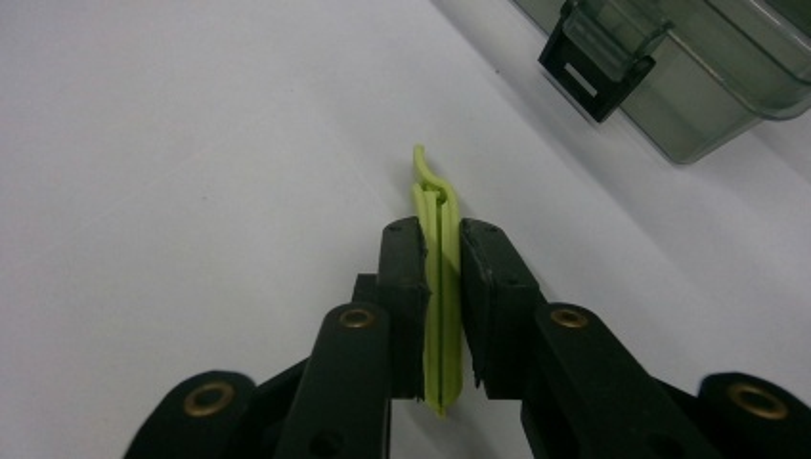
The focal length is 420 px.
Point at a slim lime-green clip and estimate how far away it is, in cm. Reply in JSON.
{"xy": [431, 192], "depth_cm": 9.0}
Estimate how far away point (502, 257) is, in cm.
8.0
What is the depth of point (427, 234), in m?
0.090
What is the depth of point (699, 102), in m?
0.098
